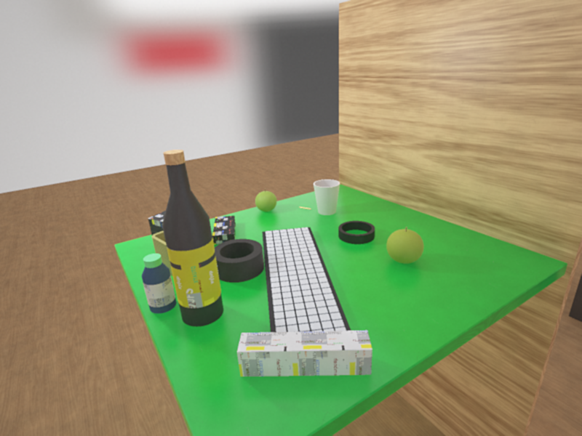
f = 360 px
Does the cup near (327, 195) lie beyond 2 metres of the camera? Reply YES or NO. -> NO
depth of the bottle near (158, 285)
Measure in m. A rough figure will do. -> 0.64
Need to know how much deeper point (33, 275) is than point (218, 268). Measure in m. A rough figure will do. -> 1.59
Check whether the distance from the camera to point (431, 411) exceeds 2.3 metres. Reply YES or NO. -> NO
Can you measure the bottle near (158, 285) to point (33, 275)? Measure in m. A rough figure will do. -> 2.24
